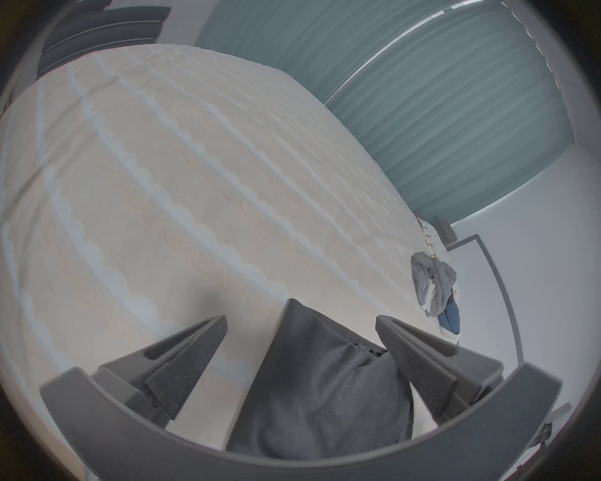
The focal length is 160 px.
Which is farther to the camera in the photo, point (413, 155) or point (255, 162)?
point (413, 155)

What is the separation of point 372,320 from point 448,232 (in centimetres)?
170.5

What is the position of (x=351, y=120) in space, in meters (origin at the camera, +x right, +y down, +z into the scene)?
(0.421, -0.986, 1.102)

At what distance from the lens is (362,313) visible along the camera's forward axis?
0.222m

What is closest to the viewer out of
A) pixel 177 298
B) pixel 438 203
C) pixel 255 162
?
pixel 177 298

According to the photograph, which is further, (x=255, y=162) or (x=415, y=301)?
(x=415, y=301)

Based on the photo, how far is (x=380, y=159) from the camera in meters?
1.236

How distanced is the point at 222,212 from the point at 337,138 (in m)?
0.611

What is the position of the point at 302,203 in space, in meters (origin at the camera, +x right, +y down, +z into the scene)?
(0.004, -0.055, 0.236)

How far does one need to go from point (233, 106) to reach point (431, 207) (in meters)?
1.847

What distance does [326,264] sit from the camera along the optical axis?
21.6cm

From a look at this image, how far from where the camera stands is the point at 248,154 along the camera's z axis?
20.7 centimetres

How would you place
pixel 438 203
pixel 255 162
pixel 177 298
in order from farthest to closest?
pixel 438 203, pixel 255 162, pixel 177 298

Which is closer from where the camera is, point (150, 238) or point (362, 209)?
point (150, 238)

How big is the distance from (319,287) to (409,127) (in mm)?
1498

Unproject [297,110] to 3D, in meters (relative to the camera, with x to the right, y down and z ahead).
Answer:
(-0.007, -0.431, 0.444)

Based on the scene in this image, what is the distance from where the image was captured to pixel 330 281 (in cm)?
20.7

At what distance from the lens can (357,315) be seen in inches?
8.41

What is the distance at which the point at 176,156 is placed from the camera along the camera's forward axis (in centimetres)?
13.7

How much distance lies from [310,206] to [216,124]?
0.629 ft

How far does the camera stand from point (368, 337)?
0.685 ft

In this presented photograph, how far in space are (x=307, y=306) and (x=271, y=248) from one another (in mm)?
74

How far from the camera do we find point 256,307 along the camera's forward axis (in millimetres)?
135
